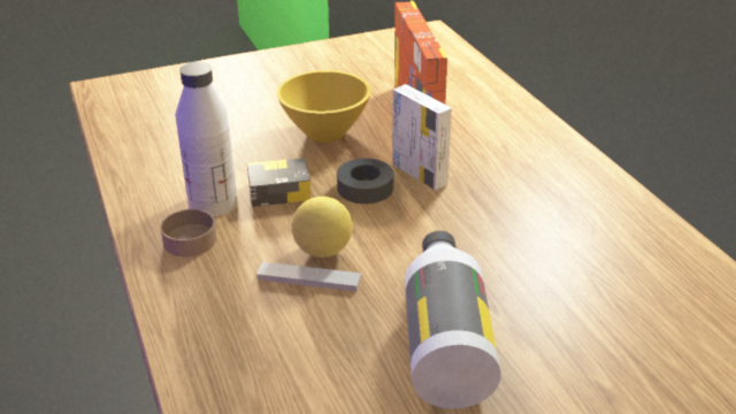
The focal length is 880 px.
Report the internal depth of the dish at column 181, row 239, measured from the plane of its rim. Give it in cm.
1.7 cm

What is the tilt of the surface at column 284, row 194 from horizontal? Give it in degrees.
90 deg

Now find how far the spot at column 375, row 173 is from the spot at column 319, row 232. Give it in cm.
15.8 cm

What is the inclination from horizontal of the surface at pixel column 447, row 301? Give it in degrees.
6 deg

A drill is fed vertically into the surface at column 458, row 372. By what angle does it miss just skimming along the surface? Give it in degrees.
0 deg

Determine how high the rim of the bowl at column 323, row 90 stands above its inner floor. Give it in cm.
5.3 cm

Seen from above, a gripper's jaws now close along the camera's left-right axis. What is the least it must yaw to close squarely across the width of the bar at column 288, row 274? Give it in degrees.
79 deg

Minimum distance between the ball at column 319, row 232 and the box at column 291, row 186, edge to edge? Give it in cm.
6.0 cm

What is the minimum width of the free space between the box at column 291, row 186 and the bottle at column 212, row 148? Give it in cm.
1.3 cm

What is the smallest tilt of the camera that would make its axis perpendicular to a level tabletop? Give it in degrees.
56 deg

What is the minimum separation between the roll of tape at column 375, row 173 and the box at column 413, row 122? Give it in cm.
2.3 cm

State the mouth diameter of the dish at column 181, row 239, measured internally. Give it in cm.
4.9 cm

